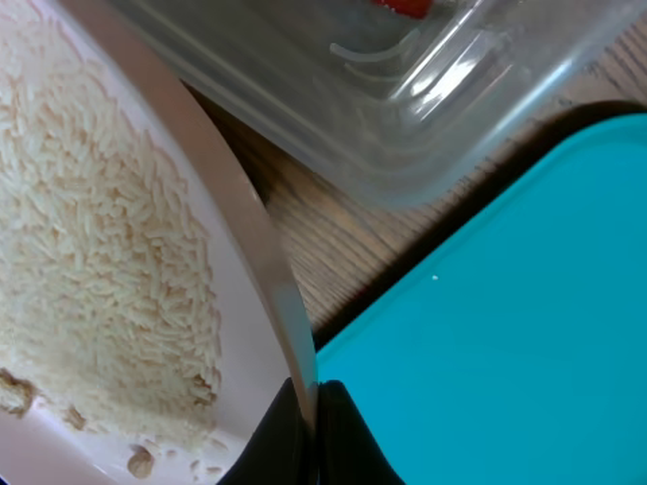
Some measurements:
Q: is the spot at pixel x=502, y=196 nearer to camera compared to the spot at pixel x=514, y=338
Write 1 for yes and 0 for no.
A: 1
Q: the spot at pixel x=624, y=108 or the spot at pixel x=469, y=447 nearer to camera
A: The spot at pixel x=624, y=108
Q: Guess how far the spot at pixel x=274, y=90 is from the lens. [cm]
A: 20.8 centimetres
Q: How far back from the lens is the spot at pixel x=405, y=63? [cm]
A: 19.7 centimetres
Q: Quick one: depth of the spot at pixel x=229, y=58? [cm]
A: 20.3 centimetres
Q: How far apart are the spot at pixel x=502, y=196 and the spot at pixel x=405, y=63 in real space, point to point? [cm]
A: 7.5 centimetres
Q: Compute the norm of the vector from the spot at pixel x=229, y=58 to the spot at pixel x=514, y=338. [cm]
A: 21.6 centimetres
